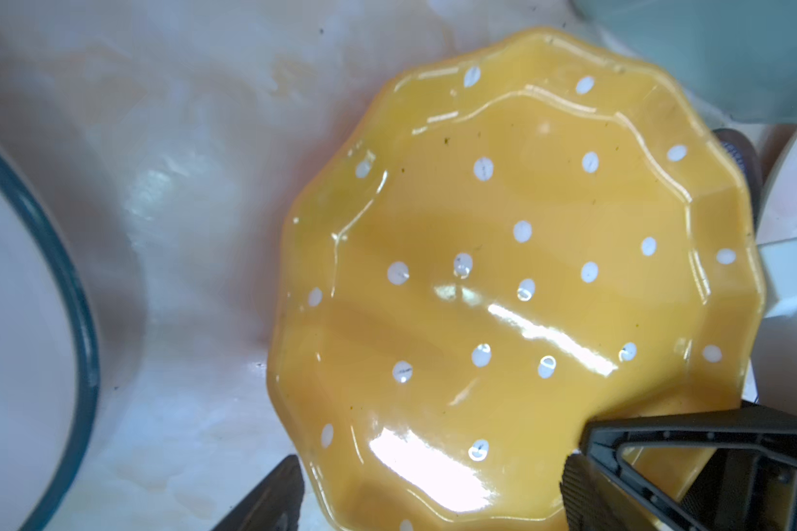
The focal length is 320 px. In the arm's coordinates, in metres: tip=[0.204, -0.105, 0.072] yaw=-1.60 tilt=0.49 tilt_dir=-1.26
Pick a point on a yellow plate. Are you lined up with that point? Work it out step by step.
Yellow plate: pixel (520, 271)
Where the gripper would land: (388, 398)
Offset right in the picture ≈ 0.057 m
Offset up in the picture ≈ 0.042 m
Picture right, in the arm's axes = (cos(yaw), sin(yaw)) = (cos(-1.60), sin(-1.60)) = (-0.029, -1.000)
Picture up, in the arm's axes = (-sin(yaw), cos(yaw)) = (1.000, -0.029)
Move = offset right * picture right + offset up * picture up = 0.057 * (-0.029, -1.000) + 0.042 * (1.000, -0.029) = (0.040, -0.058) m
Target = tip + move = (0.204, -0.105) + (0.040, -0.058) = (0.244, -0.163) m
Distance to move = sqrt(0.040^2 + (-0.058)^2) = 0.070 m
Lined up (within 0.02 m)? 0.070 >= 0.02, so no
